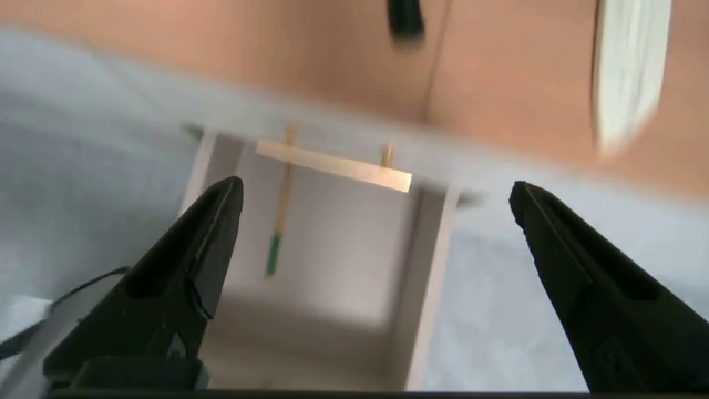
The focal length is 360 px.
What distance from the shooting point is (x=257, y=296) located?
1.943 ft

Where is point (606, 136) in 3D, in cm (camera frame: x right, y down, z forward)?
(16.0, -3.9, 22.8)

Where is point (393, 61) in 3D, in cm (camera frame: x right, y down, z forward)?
(2.5, -8.4, 22.2)

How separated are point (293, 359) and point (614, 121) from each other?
1.717 feet

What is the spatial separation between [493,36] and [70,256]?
1.046 meters

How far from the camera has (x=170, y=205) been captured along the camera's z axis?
2.994ft

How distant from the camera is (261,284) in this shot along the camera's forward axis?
593 mm

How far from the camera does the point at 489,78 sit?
0.753 feet

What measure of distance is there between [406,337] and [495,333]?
1.833ft

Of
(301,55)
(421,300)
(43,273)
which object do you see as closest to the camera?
(301,55)

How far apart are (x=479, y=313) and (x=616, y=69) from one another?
0.842m

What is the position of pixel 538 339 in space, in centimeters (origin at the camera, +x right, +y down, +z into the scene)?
(49.6, 37.8, 96.5)

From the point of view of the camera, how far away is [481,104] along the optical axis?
227 mm

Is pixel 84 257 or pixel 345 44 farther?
pixel 84 257

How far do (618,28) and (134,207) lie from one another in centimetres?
99.4

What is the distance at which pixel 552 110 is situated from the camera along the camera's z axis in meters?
0.232

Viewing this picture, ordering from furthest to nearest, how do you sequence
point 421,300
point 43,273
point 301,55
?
1. point 43,273
2. point 421,300
3. point 301,55

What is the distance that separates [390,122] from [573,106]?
0.398ft

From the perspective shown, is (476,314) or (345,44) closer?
(345,44)

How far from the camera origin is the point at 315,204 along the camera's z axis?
602 millimetres

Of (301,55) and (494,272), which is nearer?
(301,55)

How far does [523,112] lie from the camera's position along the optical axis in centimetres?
23.0

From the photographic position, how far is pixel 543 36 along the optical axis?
0.237 metres
